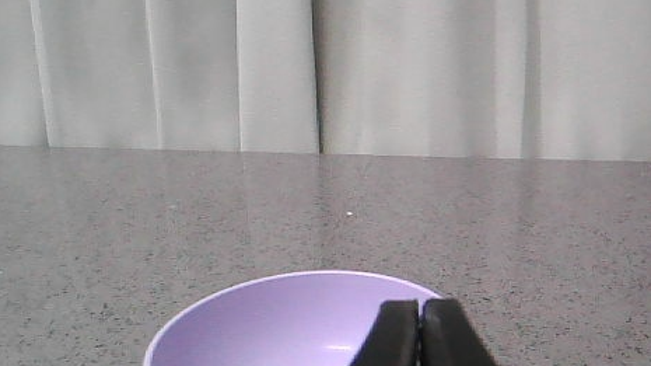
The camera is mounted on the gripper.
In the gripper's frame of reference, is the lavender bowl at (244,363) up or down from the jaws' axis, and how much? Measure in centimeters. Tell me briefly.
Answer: Shift 12.9 cm down.
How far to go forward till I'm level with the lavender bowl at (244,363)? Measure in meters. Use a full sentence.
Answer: Counting only the direction the gripper points, the lavender bowl at (244,363) is ahead of the jaw tips by 0.175 m.
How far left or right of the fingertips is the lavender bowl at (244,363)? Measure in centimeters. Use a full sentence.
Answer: The TCP must translate sideways to align with the lavender bowl at (244,363), by 8.2 cm to the left.
